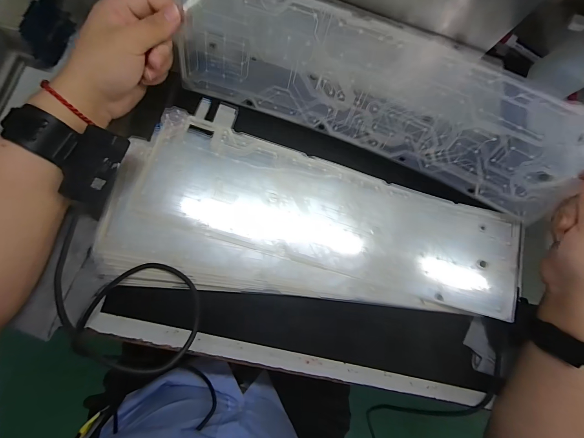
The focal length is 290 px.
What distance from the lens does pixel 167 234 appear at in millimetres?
302

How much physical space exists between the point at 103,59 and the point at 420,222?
1.201ft

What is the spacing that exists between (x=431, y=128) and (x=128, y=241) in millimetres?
337

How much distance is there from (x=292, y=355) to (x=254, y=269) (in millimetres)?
106

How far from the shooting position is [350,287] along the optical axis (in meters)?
0.323

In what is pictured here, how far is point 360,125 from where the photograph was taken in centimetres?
32.3

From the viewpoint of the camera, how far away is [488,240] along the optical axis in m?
0.339

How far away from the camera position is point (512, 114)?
26.4 centimetres

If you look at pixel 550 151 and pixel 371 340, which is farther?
pixel 371 340

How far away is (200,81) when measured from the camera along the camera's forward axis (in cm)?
32.3

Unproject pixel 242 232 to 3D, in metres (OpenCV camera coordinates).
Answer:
(-0.054, 0.015, 0.314)

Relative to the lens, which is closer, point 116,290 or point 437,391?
point 116,290

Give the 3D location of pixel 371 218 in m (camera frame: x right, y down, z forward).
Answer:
(0.095, -0.001, 0.341)

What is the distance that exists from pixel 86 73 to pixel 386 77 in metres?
0.276

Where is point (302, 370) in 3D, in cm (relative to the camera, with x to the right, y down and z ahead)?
(1.2, 16.8, 31.8)

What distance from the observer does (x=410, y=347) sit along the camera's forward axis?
0.338m

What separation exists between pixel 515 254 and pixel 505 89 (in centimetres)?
18.8

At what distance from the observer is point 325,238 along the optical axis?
0.325 meters

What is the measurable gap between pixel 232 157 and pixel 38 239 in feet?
0.644

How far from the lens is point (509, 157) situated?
28.9cm
